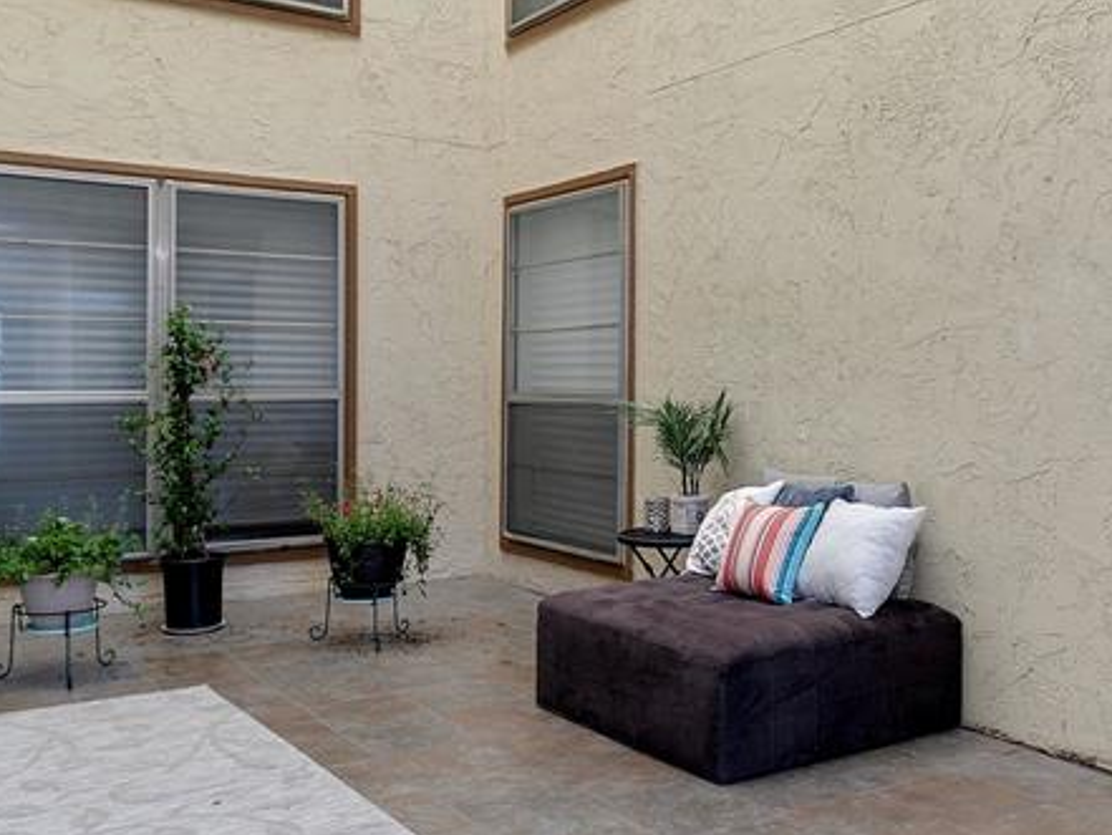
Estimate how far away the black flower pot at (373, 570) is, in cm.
523.8
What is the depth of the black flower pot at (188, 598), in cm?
556.6
